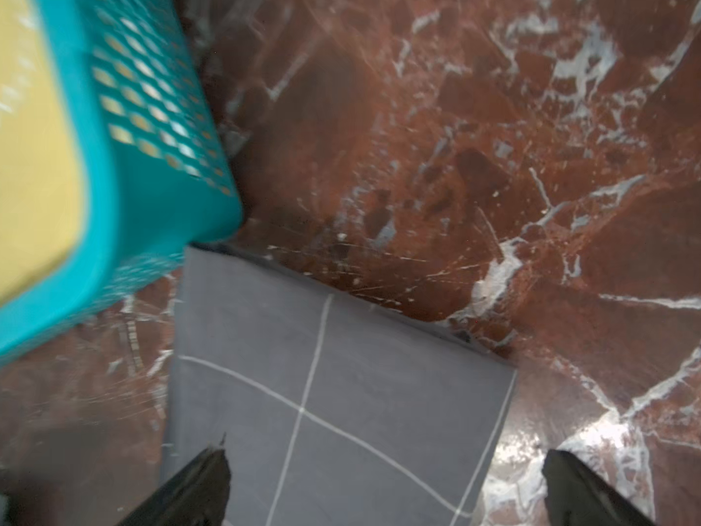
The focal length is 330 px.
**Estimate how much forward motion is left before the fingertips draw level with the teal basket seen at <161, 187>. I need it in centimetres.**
7

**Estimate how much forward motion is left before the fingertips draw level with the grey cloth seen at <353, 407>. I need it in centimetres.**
6

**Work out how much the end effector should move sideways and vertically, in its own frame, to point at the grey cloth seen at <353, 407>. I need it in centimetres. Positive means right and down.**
[-2, 5]

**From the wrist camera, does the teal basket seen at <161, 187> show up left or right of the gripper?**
left

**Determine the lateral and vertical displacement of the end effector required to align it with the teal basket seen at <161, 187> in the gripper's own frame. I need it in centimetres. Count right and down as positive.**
[-9, -6]

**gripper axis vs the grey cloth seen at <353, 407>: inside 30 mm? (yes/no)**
no

